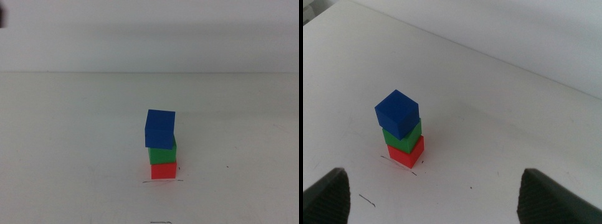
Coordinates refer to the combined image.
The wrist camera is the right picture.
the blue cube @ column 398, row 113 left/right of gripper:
left
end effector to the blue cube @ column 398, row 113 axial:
0.31 m
